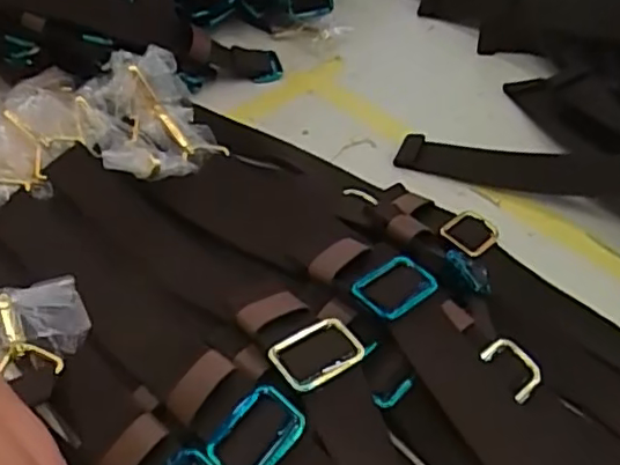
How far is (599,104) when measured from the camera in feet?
1.847

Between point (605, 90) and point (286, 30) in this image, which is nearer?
point (605, 90)

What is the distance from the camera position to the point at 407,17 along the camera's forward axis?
68.8 centimetres

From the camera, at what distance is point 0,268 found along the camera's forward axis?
1.501 ft

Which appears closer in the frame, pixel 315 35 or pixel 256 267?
pixel 256 267

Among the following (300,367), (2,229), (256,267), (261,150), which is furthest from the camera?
(261,150)

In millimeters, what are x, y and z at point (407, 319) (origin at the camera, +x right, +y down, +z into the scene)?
(51, 46, 357)

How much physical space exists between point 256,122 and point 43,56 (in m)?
0.199

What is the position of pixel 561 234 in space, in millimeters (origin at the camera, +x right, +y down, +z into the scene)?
(176, 1, 482)

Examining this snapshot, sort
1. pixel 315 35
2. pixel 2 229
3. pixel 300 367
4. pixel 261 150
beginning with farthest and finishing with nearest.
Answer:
1. pixel 315 35
2. pixel 261 150
3. pixel 2 229
4. pixel 300 367

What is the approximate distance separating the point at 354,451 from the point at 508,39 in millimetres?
450

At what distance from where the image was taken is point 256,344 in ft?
1.150

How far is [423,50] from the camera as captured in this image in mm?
661

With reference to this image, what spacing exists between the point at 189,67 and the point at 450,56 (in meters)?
0.242

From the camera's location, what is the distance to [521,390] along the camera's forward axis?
14.10 inches

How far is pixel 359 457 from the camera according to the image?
325 mm

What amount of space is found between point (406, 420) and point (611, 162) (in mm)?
250

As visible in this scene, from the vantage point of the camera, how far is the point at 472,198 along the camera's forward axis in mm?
506

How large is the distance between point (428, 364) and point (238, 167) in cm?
23.0

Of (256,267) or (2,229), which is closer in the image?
(256,267)

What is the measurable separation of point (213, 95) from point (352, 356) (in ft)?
1.139

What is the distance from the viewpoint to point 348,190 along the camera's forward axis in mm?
491

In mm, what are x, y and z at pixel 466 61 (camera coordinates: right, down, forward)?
(145, -158, 636)
